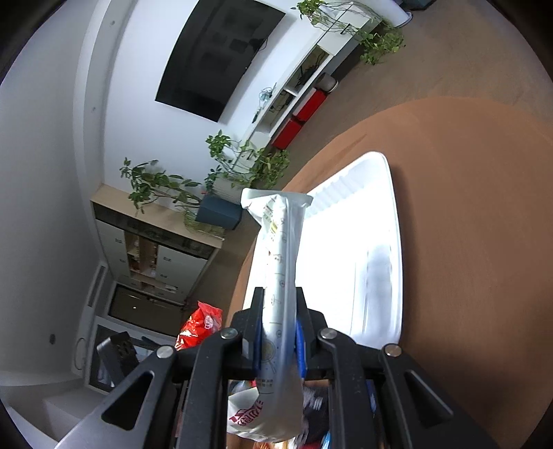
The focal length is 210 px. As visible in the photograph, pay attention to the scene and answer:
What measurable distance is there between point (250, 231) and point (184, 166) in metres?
1.04

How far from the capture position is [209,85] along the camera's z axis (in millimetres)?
1391

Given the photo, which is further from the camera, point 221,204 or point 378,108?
point 221,204

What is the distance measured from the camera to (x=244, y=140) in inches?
68.15

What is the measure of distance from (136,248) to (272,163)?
108.09 inches

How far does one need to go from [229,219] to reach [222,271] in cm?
61.4

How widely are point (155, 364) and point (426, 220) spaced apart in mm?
165

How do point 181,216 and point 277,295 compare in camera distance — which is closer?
point 277,295

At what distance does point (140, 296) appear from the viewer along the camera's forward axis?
4052 millimetres

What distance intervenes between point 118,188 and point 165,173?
891 millimetres

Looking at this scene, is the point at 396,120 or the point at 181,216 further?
the point at 181,216

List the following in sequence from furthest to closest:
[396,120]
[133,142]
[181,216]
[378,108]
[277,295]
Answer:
[181,216] > [133,142] > [378,108] > [396,120] > [277,295]

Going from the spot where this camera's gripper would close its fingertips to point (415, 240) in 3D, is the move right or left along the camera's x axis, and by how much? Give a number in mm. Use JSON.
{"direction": "right", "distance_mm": 92}

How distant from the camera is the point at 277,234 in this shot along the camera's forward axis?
11.6cm

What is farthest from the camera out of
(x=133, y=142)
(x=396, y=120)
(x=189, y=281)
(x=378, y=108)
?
(x=189, y=281)

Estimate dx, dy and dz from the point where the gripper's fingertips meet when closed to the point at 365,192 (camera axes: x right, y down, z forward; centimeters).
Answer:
(8.4, -8.1, 5.7)

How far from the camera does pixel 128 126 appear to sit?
1555mm

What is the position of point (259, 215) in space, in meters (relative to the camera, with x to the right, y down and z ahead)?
(-0.011, -0.015, 0.134)

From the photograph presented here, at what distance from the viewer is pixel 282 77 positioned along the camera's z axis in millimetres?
1348

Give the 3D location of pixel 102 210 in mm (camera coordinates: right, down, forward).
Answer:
(-2466, -396, 2203)

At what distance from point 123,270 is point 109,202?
2.04m

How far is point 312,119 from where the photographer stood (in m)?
1.53

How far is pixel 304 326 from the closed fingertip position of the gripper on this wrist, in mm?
49

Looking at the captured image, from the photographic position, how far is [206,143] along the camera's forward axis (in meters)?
1.86

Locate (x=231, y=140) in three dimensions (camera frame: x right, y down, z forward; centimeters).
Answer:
(-43.8, -94.4, 184.3)

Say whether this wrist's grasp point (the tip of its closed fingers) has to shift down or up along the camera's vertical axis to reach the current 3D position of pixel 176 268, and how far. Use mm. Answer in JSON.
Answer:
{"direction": "down", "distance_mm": 484}

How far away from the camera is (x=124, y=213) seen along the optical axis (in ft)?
7.33
